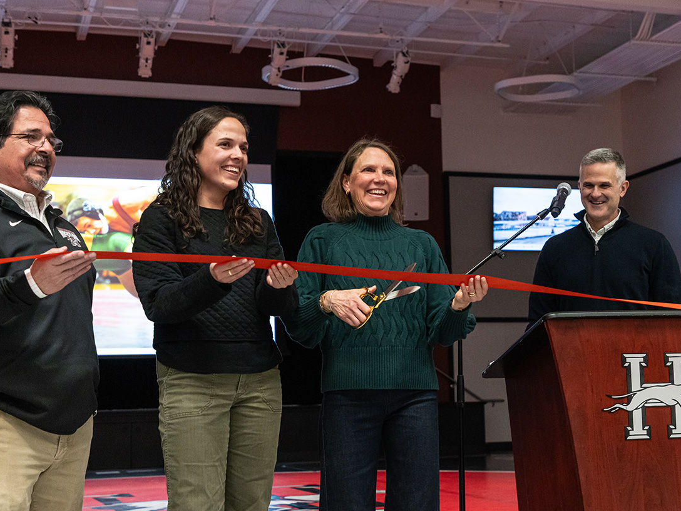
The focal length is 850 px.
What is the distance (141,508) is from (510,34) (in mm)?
7370

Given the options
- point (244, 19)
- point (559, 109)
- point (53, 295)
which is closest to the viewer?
point (53, 295)

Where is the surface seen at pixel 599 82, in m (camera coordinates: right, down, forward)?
(3.20, -2.14, 10.46)

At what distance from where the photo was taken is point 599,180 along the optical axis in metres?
3.19

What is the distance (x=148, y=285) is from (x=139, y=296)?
0.11 feet

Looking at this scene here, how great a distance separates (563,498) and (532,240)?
912 cm

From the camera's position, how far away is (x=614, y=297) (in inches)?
121

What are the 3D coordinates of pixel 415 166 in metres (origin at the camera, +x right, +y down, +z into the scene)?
(0.95, -1.12, 10.78)

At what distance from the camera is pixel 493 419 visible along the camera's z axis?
10839 millimetres

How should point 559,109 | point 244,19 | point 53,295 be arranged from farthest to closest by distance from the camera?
point 559,109
point 244,19
point 53,295

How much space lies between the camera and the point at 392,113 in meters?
11.0

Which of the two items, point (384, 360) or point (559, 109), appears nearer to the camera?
point (384, 360)

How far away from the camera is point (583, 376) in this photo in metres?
2.11

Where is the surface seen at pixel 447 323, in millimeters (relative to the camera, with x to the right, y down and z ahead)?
(279, 178, 2223)

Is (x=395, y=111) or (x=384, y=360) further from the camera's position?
(x=395, y=111)

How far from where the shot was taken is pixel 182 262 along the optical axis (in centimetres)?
210

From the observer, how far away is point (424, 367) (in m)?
2.21

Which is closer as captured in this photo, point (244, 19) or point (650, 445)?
point (650, 445)

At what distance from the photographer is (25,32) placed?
389 inches

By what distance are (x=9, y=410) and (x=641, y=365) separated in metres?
1.49

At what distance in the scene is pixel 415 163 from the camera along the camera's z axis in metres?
10.9

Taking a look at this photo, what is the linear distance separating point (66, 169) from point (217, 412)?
7.89 metres

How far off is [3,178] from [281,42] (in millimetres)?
7475
